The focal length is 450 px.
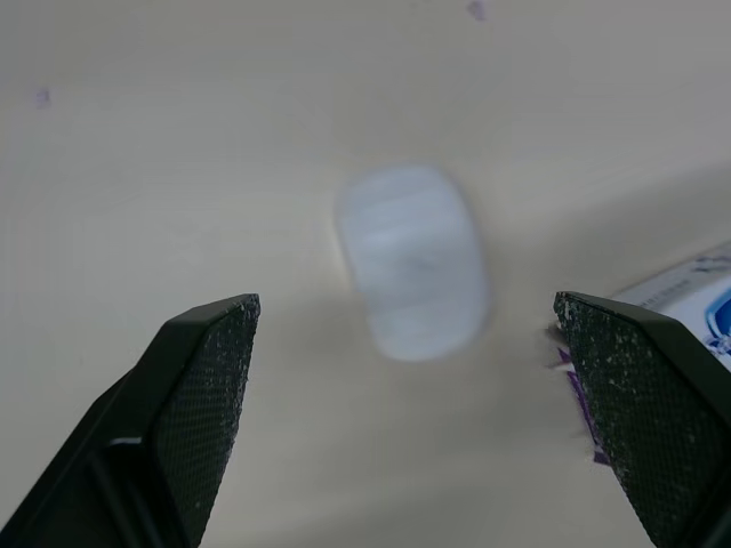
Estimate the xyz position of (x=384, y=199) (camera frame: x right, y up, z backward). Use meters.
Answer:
(0.007, 0.033, -0.201)

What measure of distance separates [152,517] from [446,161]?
0.179 meters

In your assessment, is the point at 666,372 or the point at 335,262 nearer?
the point at 666,372

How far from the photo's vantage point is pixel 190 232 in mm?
194

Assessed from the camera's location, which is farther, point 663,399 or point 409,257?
point 409,257

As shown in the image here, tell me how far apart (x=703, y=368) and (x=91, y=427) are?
8.7cm

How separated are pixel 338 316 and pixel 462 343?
5.6 cm

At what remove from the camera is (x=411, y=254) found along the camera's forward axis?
19.9cm

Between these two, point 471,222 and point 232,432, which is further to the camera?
point 471,222

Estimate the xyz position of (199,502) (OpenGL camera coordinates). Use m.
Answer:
(-0.027, -0.036, -0.070)

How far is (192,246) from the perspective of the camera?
193 mm

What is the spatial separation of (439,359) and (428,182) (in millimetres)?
80

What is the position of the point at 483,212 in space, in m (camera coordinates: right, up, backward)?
(0.053, 0.028, -0.204)

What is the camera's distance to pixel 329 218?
0.653 ft

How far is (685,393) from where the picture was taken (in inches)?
2.47

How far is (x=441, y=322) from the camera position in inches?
7.84

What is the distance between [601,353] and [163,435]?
0.254 ft

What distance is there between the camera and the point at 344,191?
0.200 meters

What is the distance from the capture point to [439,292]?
20.0 cm

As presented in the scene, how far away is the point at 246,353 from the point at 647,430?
0.077 m

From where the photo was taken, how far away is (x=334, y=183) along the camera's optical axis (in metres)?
0.200
